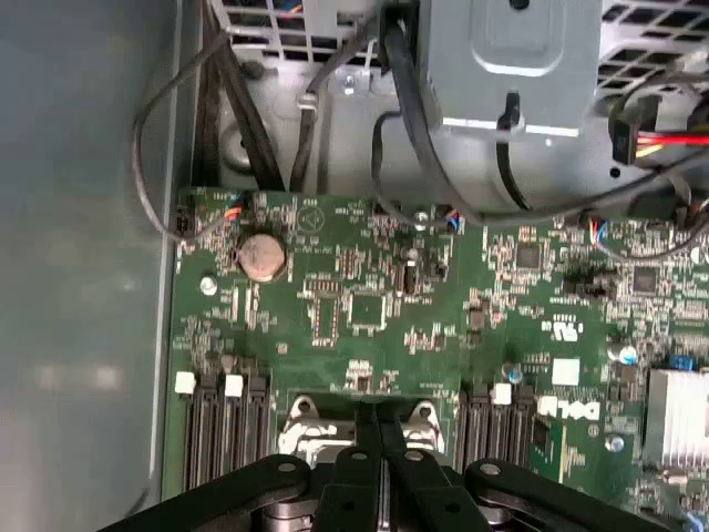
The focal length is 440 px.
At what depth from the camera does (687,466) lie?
0.212 metres

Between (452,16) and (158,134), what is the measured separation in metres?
0.121

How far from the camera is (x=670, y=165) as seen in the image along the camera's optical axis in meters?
0.189

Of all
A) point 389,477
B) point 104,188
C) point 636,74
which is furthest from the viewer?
point 636,74

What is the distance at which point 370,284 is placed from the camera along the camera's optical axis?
0.670 feet

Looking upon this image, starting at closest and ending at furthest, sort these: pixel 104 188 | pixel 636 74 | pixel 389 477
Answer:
1. pixel 389 477
2. pixel 104 188
3. pixel 636 74

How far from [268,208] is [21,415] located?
122 mm

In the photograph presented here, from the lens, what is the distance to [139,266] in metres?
0.171

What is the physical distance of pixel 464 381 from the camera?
0.207m

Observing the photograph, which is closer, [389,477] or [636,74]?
[389,477]

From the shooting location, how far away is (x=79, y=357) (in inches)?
5.24

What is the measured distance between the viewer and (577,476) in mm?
211

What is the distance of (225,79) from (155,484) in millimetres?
189

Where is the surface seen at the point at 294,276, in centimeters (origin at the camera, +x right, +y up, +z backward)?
(-2.7, -0.1, -20.3)

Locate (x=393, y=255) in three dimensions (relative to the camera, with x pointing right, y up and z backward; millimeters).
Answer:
(19, 9, -204)

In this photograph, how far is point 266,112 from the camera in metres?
0.219

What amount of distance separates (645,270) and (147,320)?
0.754 feet

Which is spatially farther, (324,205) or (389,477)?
(324,205)

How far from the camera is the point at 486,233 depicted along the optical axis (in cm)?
20.7

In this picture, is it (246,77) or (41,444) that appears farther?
(246,77)

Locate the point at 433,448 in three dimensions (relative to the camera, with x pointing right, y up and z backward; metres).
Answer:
(0.037, -0.080, -0.201)

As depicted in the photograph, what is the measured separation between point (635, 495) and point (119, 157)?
0.272m

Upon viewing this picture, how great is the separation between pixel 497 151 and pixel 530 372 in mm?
107
